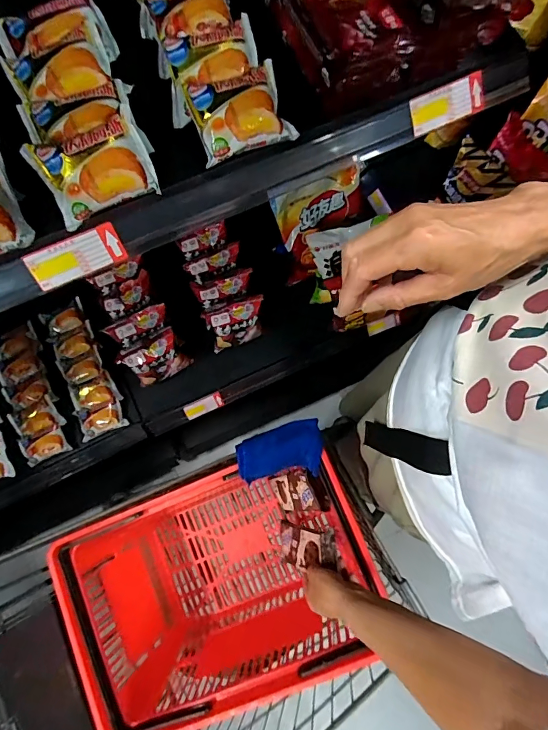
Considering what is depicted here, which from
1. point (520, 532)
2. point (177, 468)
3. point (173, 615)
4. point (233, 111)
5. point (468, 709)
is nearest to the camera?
point (520, 532)

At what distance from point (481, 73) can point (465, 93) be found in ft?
0.085

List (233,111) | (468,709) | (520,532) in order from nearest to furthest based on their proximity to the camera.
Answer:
(520,532), (468,709), (233,111)

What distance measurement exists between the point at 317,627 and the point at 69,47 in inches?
32.11

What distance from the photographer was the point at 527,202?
0.291 meters

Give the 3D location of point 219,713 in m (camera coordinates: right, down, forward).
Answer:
(-0.078, 0.496, 0.574)

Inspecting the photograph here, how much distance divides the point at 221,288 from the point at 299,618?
63.2cm

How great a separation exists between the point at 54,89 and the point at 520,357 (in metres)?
0.470

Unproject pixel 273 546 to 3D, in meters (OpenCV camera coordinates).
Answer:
(-0.002, 0.375, 0.831)

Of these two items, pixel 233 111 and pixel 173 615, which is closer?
pixel 233 111

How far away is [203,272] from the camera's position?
0.869m

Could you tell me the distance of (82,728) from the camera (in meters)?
0.644

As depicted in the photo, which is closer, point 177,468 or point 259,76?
point 259,76

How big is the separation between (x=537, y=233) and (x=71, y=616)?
0.789m

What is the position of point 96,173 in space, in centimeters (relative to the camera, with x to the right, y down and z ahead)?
(-16.1, -17.4, 36.6)

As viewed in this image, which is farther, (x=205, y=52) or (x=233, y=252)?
(x=233, y=252)

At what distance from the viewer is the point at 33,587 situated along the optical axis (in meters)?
0.694

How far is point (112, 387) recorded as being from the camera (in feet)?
2.997

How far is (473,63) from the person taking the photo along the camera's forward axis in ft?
1.429

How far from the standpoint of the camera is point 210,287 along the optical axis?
840 mm

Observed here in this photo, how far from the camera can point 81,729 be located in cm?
64.4

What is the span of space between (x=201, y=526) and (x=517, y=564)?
73.2 cm

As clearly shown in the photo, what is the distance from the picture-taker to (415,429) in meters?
0.381
